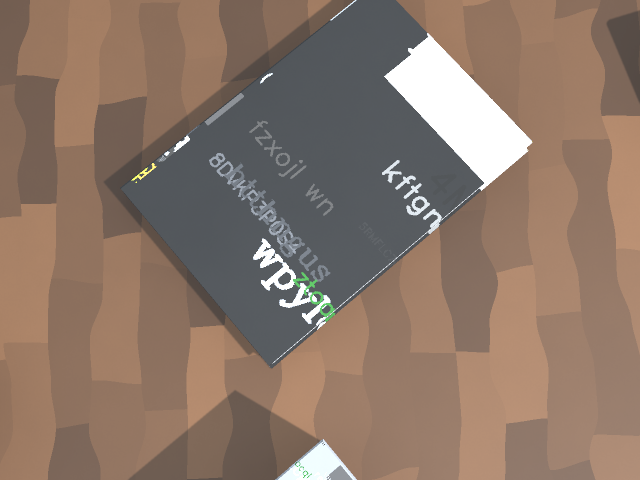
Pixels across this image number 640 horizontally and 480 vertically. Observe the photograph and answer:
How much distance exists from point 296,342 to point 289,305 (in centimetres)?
1.8

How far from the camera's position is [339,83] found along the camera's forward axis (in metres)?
0.520

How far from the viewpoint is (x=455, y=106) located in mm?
515

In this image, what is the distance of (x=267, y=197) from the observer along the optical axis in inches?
19.94

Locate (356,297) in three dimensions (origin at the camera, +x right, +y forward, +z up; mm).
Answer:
(18, 507, -29)

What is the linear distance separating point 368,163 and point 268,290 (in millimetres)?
82

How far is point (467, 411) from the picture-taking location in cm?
49.2

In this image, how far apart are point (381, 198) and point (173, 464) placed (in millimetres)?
165

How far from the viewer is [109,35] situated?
0.546 meters

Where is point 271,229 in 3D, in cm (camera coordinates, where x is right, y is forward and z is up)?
(-2.4, 50.2, 0.5)

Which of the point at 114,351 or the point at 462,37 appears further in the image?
the point at 462,37

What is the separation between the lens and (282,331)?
1.607 ft

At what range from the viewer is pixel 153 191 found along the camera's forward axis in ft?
1.671

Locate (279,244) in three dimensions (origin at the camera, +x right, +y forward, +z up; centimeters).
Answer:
(-2.0, 50.0, -0.2)

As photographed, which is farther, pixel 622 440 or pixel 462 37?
pixel 462 37

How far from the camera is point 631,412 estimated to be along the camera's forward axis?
489 mm

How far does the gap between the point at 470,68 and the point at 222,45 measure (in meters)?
0.133

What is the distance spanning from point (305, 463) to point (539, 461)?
12.2cm

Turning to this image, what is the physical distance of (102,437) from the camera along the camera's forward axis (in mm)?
495

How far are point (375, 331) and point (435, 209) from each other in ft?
0.221
